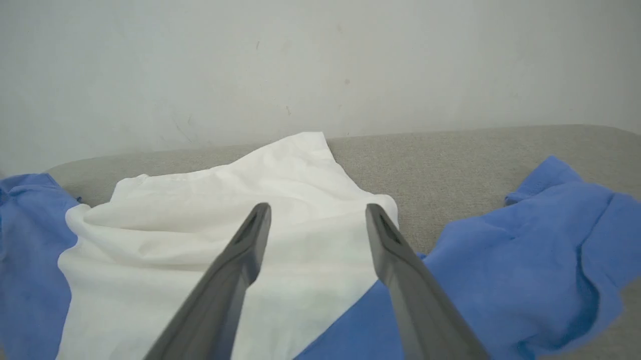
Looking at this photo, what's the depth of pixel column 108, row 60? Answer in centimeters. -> 47.0
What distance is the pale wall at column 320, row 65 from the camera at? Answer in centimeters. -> 45.0
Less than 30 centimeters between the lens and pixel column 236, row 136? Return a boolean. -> false
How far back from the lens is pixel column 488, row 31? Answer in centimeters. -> 39.0
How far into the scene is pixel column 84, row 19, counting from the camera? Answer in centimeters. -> 42.0
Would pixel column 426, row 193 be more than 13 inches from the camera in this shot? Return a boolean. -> false
